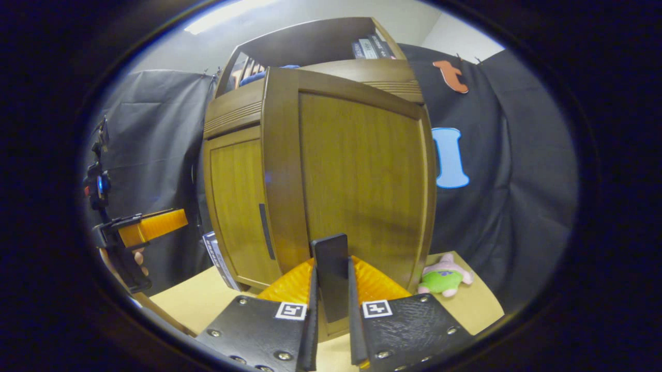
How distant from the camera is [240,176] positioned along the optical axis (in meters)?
0.350

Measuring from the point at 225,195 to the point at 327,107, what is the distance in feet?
1.173

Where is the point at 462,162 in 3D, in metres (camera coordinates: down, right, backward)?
(-0.144, 0.606, -0.585)

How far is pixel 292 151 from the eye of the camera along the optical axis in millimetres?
149

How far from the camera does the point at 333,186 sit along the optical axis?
17.3 cm

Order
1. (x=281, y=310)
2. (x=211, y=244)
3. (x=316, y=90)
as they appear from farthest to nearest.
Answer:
1. (x=211, y=244)
2. (x=316, y=90)
3. (x=281, y=310)

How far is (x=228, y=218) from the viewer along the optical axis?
37.4 centimetres

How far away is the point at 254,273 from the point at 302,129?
1.530ft

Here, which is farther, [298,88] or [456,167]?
[456,167]

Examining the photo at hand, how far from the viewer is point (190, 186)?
2.063 feet

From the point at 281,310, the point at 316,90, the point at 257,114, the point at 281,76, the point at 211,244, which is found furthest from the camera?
the point at 211,244

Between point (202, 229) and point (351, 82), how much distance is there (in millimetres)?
980

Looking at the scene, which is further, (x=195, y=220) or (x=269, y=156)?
(x=195, y=220)

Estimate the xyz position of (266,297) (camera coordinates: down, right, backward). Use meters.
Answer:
(0.075, -0.040, -0.076)

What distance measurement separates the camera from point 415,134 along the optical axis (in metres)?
0.244

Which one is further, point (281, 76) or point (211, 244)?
point (211, 244)

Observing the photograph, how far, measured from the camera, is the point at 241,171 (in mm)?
347

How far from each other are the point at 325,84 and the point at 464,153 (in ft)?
2.495

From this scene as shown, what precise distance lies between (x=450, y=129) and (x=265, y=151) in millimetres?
809

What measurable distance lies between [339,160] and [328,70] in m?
0.290

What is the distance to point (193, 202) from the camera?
0.641 meters

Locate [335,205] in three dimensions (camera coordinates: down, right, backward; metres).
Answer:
(0.019, 0.004, -0.175)

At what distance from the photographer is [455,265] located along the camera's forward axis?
1.371 ft
